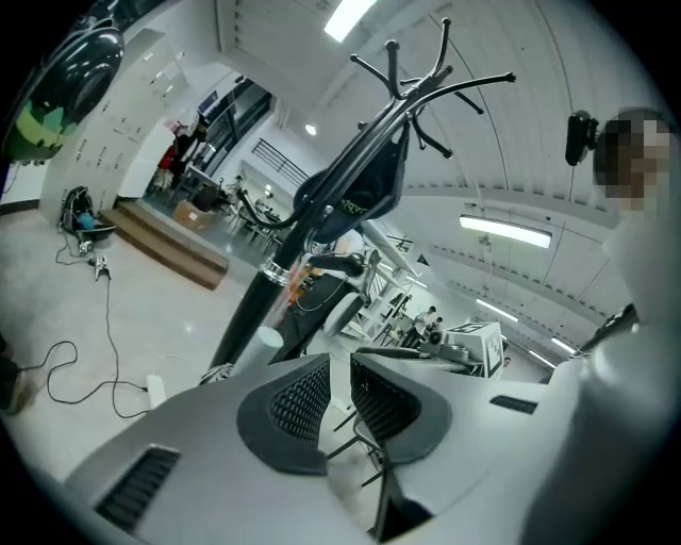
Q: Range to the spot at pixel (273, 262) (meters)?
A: 0.235 meters
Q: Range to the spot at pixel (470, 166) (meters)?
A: 1.362 meters
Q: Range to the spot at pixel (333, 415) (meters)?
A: 1.299 meters
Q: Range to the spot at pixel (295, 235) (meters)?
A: 0.230 meters
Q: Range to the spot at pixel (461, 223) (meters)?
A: 1.876 meters
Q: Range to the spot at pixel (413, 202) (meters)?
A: 2.830 meters
